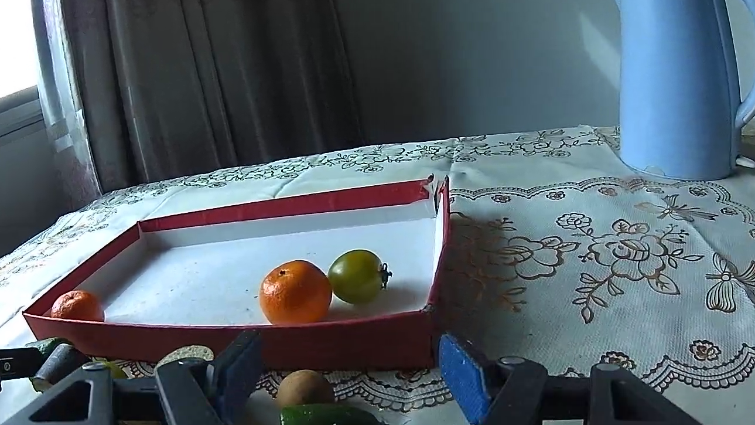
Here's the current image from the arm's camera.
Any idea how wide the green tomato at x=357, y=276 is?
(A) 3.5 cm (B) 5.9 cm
(A)
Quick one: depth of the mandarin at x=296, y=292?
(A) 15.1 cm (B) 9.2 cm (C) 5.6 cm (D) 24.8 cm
(D)
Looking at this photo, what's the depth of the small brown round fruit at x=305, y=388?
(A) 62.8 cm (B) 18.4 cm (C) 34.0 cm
(B)
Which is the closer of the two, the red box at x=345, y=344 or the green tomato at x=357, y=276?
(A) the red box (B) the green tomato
(A)
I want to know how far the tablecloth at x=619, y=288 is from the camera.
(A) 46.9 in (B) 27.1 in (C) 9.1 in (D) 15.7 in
(C)
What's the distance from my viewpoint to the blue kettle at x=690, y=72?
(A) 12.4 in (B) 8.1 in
(A)
